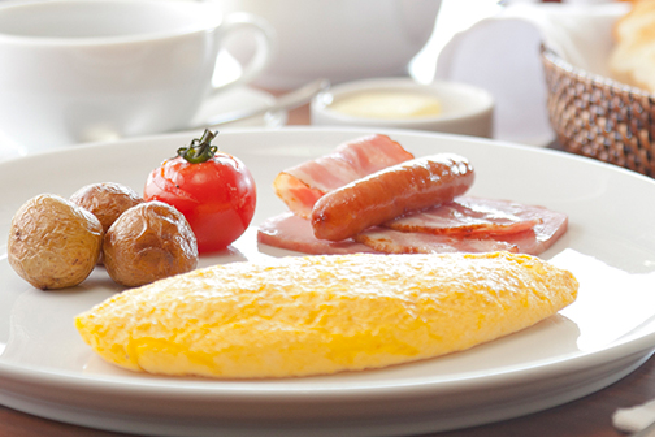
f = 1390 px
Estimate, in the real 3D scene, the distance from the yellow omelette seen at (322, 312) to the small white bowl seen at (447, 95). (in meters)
0.272 meters.
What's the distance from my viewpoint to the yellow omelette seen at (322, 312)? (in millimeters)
357 millimeters.
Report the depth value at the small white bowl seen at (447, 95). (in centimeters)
61.7 centimeters.
